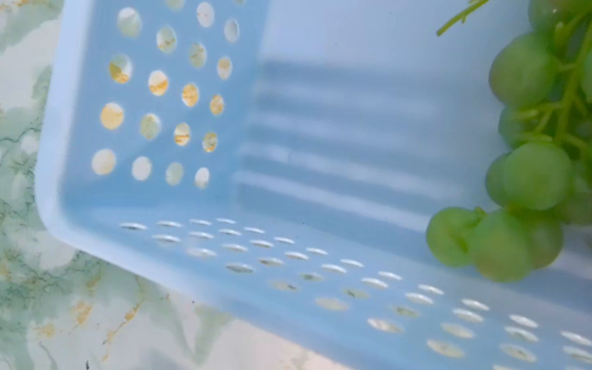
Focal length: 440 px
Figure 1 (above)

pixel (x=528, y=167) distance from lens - 4.7 inches
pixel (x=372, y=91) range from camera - 7.0 inches
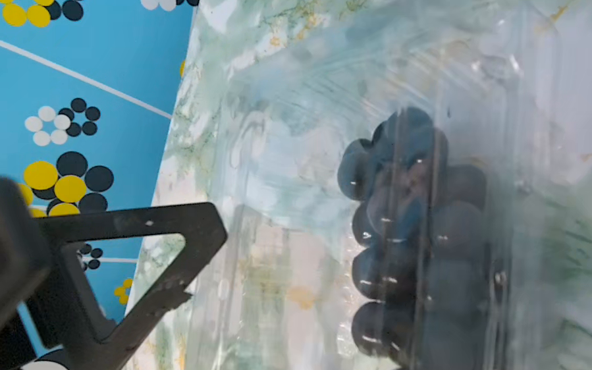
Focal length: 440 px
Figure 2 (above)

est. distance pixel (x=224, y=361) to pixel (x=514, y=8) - 9.8 inches
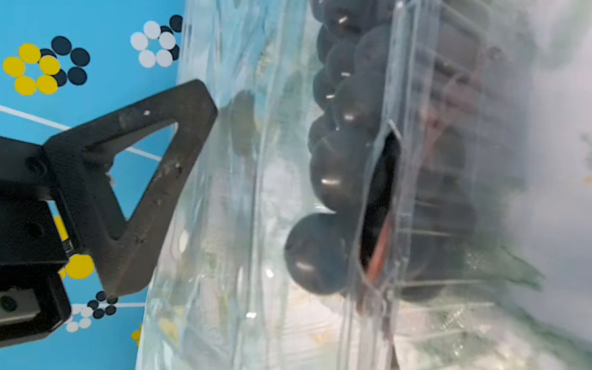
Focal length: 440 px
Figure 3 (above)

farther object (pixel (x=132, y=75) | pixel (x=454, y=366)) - pixel (x=132, y=75)
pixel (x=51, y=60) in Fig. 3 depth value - 18.1 inches
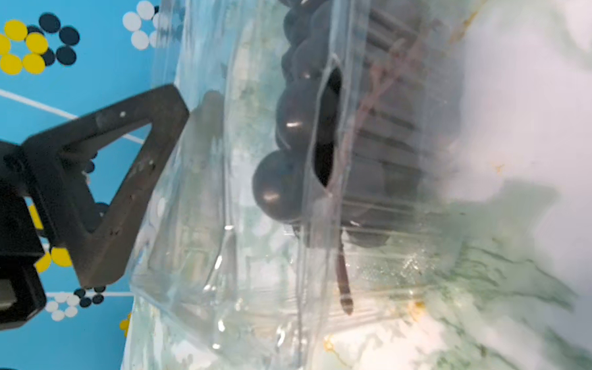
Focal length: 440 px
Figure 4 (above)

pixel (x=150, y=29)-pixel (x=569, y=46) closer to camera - pixel (x=569, y=46)
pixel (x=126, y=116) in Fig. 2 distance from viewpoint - 19.1 inches
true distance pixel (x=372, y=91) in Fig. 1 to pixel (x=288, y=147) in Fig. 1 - 1.7 inches
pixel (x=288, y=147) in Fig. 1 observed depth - 7.7 inches
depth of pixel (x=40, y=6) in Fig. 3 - 17.6 inches
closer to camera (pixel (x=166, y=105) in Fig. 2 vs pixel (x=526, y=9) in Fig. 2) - pixel (x=526, y=9) in Fig. 2
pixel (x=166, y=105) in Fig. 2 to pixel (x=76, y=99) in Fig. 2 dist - 3.5 inches
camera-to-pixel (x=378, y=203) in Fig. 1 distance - 6.8 inches
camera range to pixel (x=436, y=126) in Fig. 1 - 6.5 inches
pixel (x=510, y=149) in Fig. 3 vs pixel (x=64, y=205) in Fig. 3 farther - pixel (x=64, y=205) in Fig. 3
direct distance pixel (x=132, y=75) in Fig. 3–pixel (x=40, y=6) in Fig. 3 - 3.8 inches
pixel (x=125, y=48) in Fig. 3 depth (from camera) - 19.2 inches
